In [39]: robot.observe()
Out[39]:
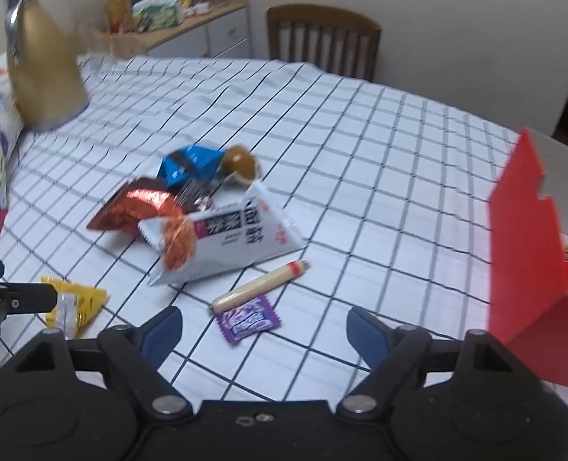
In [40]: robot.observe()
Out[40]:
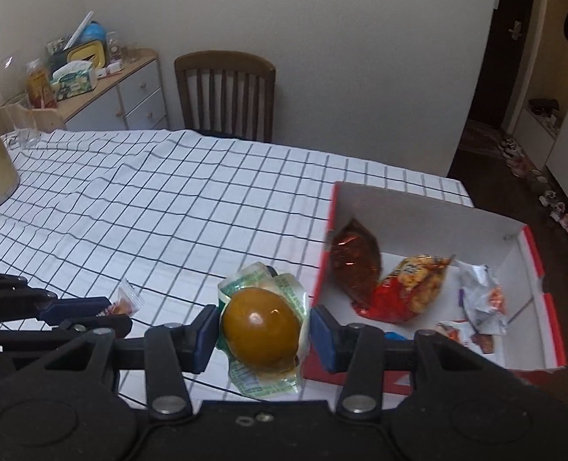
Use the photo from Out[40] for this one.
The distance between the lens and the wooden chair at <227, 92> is 1.181 m.
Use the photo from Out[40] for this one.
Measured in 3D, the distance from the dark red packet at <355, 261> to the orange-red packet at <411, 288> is 0.072 m.
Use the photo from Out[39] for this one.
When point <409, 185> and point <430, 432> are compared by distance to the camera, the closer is point <430, 432>.
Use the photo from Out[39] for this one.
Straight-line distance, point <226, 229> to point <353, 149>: 0.209 m.
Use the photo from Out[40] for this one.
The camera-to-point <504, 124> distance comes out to 2.379 m.
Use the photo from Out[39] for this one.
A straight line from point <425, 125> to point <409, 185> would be 0.152 m long.
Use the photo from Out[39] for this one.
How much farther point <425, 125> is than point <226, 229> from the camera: 0.182 m.
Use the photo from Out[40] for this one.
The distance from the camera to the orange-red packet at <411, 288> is 0.308 m.
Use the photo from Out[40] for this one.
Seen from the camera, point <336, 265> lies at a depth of 0.353 m.
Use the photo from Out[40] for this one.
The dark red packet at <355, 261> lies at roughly 0.351 m from the camera.
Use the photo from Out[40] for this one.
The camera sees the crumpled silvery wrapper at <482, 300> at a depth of 0.299 m.
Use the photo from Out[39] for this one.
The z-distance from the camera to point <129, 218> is 0.254 m.
